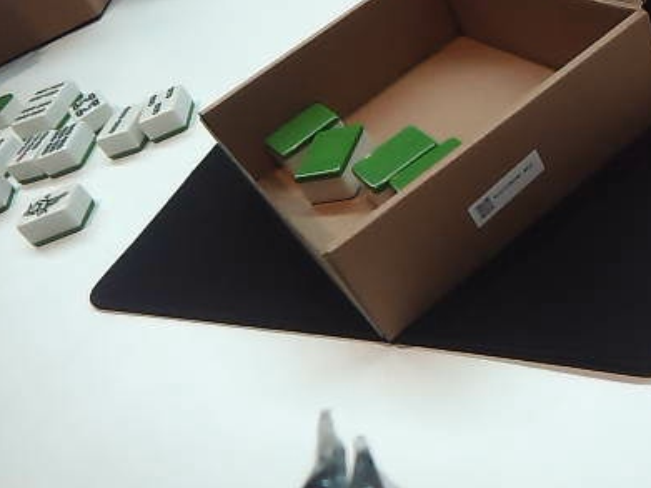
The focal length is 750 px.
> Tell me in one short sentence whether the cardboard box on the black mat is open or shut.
The box is open at the top.
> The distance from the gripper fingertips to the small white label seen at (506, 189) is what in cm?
25.1 centimetres
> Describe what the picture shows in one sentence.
An open cardboard box with a few green-backed tiles inside sits on a black mat on a white table, with more tiles lying to the left and gripper tips at the bottom edge.
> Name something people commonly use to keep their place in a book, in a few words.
A bookmark
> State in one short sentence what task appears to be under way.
Green-and-white tiles seem to be being moved between the table and a container.
